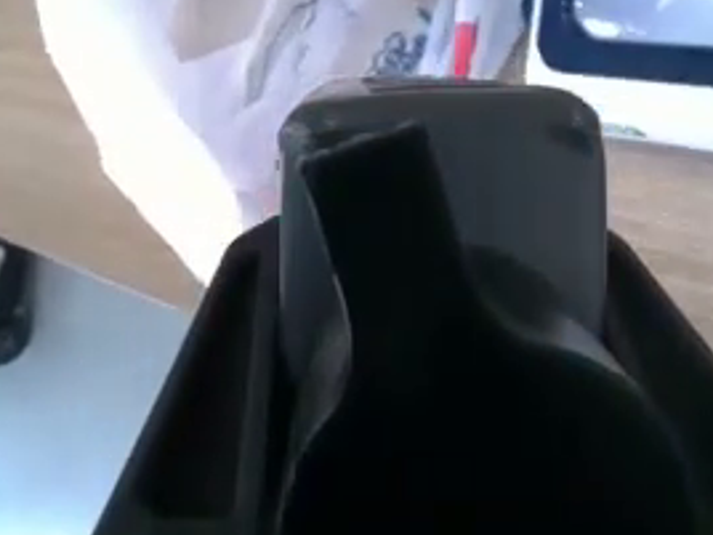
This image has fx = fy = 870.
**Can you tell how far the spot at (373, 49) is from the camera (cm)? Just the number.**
41.2

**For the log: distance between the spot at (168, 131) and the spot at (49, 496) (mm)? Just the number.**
1833

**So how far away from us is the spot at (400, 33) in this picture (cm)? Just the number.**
40.1

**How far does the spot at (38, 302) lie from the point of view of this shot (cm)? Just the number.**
203.7

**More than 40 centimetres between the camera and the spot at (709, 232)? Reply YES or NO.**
NO

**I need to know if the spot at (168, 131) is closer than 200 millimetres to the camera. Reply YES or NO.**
NO

